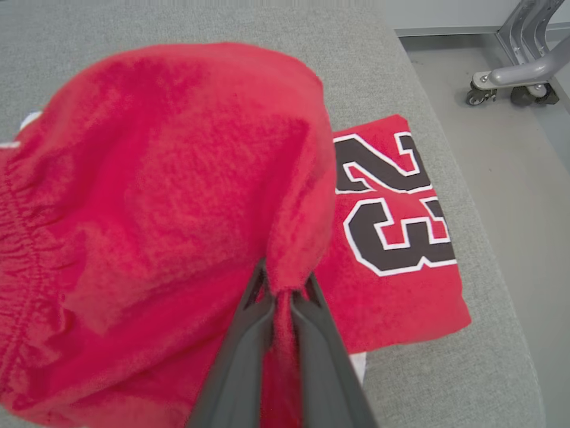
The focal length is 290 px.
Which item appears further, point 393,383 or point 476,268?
point 476,268

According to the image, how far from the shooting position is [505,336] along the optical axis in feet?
0.58

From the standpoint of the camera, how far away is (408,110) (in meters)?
0.24

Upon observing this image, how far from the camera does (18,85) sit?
0.22 m

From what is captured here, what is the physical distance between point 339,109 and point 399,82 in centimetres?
6.7

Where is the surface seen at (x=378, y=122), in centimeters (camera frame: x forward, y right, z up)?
(21.9, 6.8, 6.6)

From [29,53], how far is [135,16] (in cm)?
9.4

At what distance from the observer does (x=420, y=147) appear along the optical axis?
22.5 centimetres

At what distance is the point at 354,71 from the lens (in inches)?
10.23

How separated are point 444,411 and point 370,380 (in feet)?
0.15

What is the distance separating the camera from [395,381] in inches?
6.29

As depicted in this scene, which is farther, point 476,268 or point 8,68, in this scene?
point 8,68

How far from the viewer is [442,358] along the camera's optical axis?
0.17m

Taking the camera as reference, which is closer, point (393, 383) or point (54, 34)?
point (393, 383)

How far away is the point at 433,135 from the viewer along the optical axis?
0.23 metres

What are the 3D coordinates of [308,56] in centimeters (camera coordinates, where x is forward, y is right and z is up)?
(26.1, 2.0, 13.5)

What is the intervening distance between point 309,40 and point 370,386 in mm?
277
